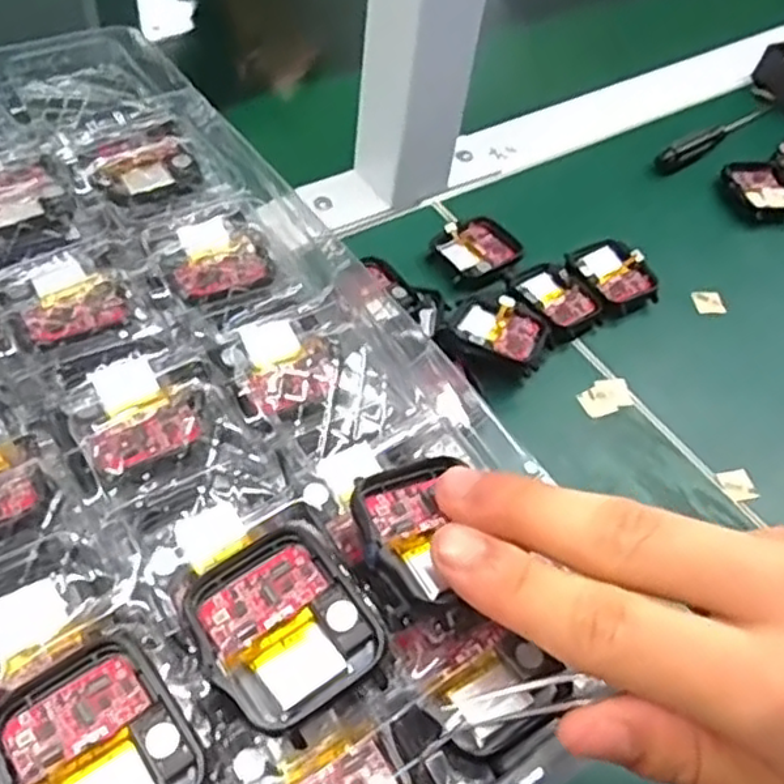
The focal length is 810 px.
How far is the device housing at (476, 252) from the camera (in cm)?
42.6
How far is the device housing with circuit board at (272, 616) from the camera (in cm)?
19.6
